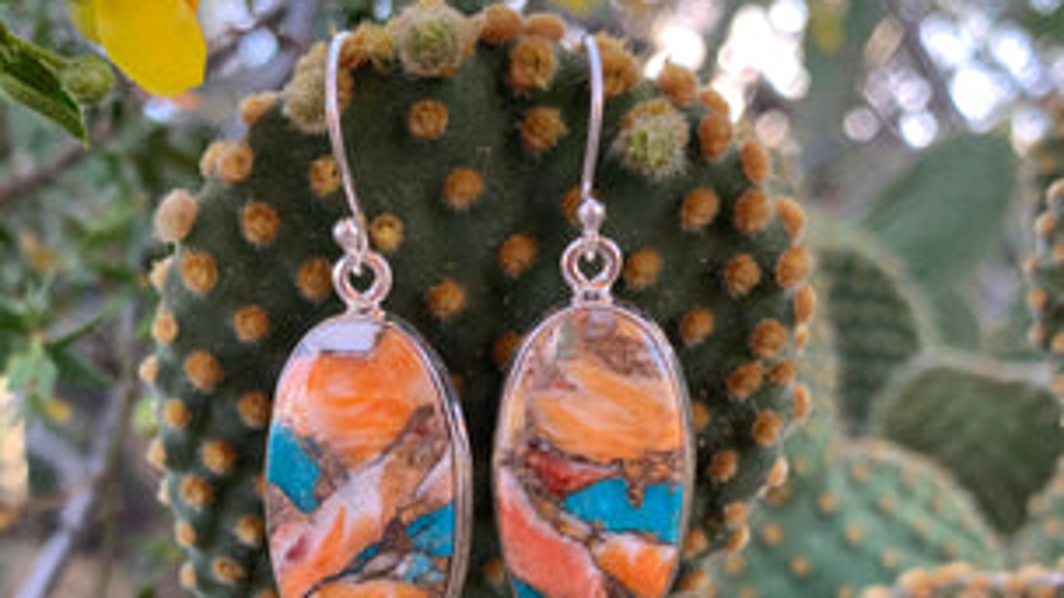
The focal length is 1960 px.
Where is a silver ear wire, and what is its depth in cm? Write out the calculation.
Position in the image: (351, 229)
Edge pixels: (330, 43), (365, 309)
Span in pixels = √((365 − 330)² + (309 − 43)²) = 268 px
True span ≈ 2.0 cm
Depth = focal length × true span / span in pixels = 1960 × 2.0 / 268 = 14.6 cm
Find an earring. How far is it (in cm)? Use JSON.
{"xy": [369, 463], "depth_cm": 14.3}
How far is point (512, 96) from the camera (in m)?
0.145
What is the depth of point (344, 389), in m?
0.142
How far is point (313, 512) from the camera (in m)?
0.145
